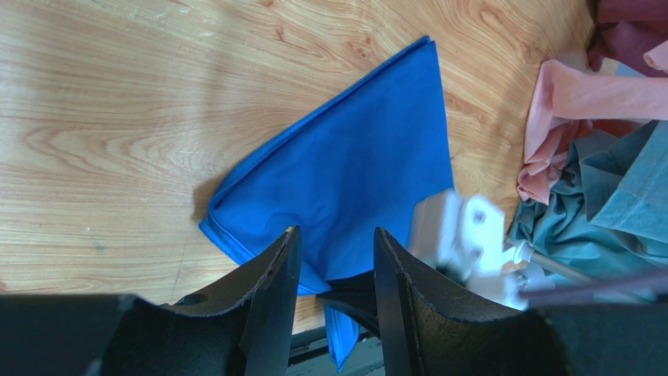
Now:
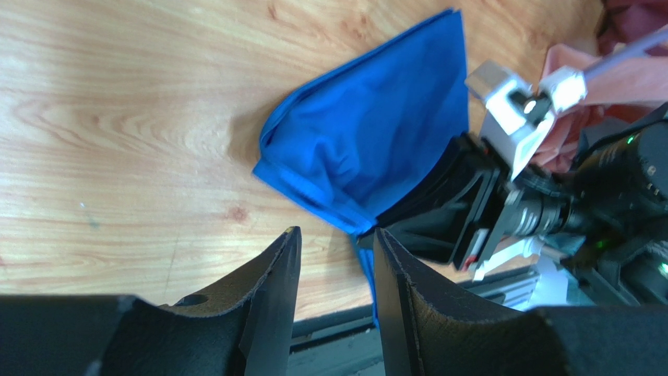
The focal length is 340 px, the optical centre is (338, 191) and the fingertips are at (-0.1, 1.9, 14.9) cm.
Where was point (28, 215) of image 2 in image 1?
[34, 242]
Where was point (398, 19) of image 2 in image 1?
[401, 37]
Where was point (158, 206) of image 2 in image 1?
[164, 227]
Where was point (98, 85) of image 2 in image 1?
[107, 111]
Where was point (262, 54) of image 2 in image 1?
[269, 75]
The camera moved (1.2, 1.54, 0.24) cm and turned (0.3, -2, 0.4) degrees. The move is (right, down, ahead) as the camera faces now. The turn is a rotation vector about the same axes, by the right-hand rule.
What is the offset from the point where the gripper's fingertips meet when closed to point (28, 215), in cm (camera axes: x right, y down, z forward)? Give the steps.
Match in image 1: (34, 242)
Lens distortion: small
With the camera's turn undone = (34, 242) rotated by (-0.3, 2, -0.4) degrees = (55, 244)
Shift in y = 244 - 215 = 29 px
Pixels from centre = 244 - 191 = 53 px
Depth = (focal length * move down - pixels from centre * move ahead) / shift = (340 * 1.54 - 53 * 0.24) / 29 = (523.6 - 12.72) / 29 = 510.88 / 29 = 17.6 cm
Right of the camera ~ -16.3 cm
Down from the camera ~ 1.3 cm
Offset = (right, down, depth) - fingertips = (-16.3, 1.3, 17.6) - (-0.1, 1.9, 14.9) = (-16.2, -0.6, 2.7) cm
Is that point where the fingertips would close? no
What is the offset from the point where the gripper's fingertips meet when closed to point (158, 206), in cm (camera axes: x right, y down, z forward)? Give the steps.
Match in image 1: (164, 227)
Lens distortion: small
With the camera's turn undone = (164, 227) rotated by (-0.3, 2, -0.4) degrees = (179, 229)
Shift in y = 229 - 206 = 23 px
Pixels from centre = 229 - 191 = 38 px
Depth = (focal length * move down - pixels from centre * move ahead) / shift = (340 * 1.54 - 38 * 0.24) / 23 = (523.6 - 9.12) / 23 = 514.48 / 23 = 22.4 cm
Right of the camera = (x - centre x) * depth / focal length = (158 - 338) * 22.4 / 340 = -11.9 cm
Down from the camera = (y - centre y) * depth / focal length = (206 - 191) * 22.4 / 340 = 1.0 cm
Offset = (right, down, depth) - fingertips = (-11.9, 1.0, 22.4) - (-0.1, 1.9, 14.9) = (-11.8, -0.9, 7.5) cm
Is that point where the fingertips would close? no
